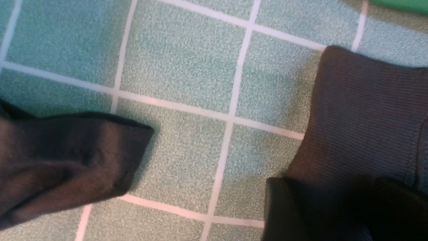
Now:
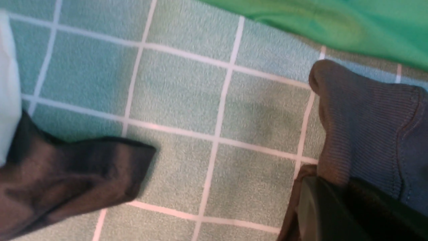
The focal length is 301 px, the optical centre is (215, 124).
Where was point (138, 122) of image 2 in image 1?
[131, 94]
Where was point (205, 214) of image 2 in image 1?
[216, 213]
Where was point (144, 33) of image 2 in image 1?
out of view
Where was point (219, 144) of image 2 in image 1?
[234, 125]
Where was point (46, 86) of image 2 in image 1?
[14, 47]
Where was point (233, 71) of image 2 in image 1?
[253, 31]
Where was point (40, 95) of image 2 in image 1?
[7, 58]
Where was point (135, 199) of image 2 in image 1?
[128, 193]
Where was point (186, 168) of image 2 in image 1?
[192, 154]
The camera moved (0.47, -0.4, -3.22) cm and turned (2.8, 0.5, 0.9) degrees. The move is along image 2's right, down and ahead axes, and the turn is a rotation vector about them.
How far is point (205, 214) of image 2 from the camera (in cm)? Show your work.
Match in image 1: (216, 213)
Lens distortion: small
With the camera's turn undone = (216, 213) rotated by (-2.8, -0.5, -0.9) degrees = (215, 229)
Shift in y = 229 − 214 = 15 px
Pixels from centre = 229 − 124 = 105 px
Depth = (focal length × move down − pixels from centre × move ahead) ÷ shift = (301 × (-0.4) − 105 × (-3.22)) ÷ 15 = (-120.4 − (-338.1)) ÷ 15 = 217.7 ÷ 15 = 14.5 cm
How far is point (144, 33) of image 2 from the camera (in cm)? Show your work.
Match in image 1: out of view, so can't triangulate
Depth ≈ 15.5 cm
